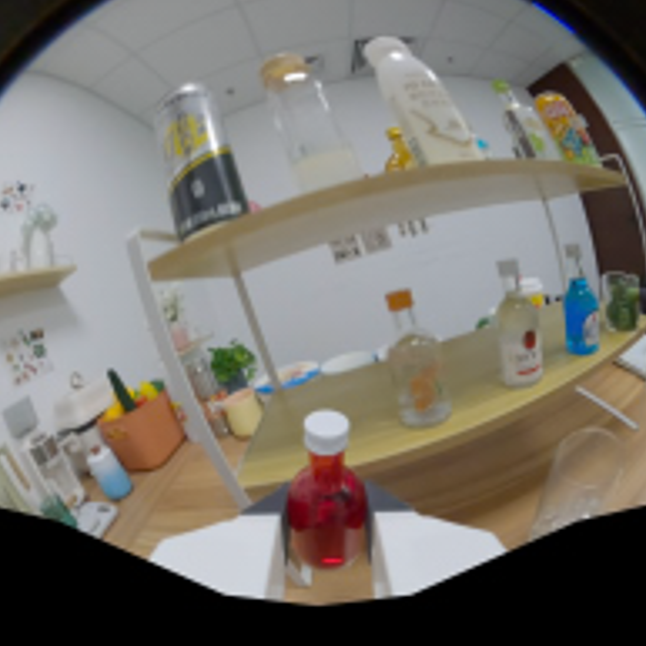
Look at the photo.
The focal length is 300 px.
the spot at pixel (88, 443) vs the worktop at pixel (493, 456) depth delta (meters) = 0.18
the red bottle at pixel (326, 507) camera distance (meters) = 0.09
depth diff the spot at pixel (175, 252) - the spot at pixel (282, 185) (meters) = -1.74
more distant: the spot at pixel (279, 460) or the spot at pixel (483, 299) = spot at pixel (483, 299)
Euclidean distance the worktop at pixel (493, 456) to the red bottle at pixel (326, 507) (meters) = 0.33
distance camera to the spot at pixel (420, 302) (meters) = 1.99
